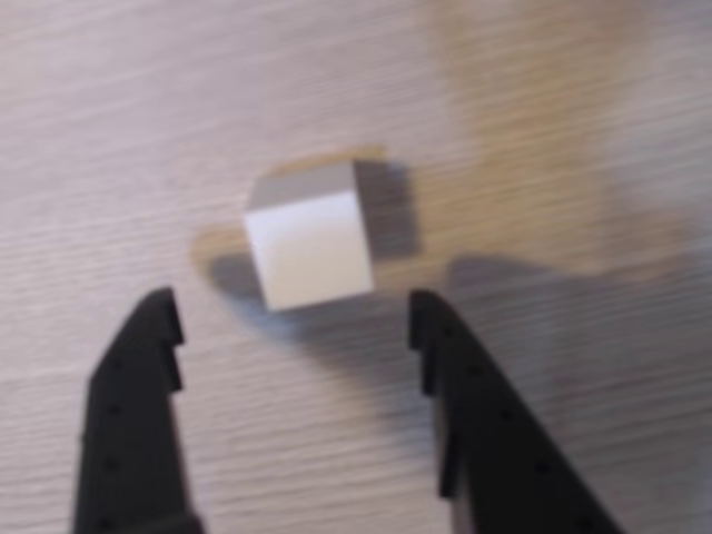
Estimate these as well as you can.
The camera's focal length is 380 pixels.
Question: Give an estimate of the distance between pixel [75, 186] and pixel [454, 86]. (Unit: meters) Tell me briefly.
Answer: Going straight from pixel [75, 186] to pixel [454, 86] covers 0.126 meters.

Question: Could you tell me how far apart pixel [220, 171] and pixel [411, 251] really are, in meters? Tell me briefly.
Answer: Between pixel [220, 171] and pixel [411, 251], the distance is 0.067 meters.

Question: How much distance separates the camera from pixel [33, 66], in meters? Tell me briefly.
Answer: Pixel [33, 66] lies at roughly 0.120 meters from the camera.

Question: Distance, pixel [33, 66] to pixel [101, 47], in meters? Tell me briefly.
Answer: The direct distance between pixel [33, 66] and pixel [101, 47] works out to 0.023 meters.

Question: what is distance of pixel [75, 186] to the camera
(Unit: meters) Tell me briefly.
Answer: From where the picture was taken, pixel [75, 186] is about 0.124 meters away.

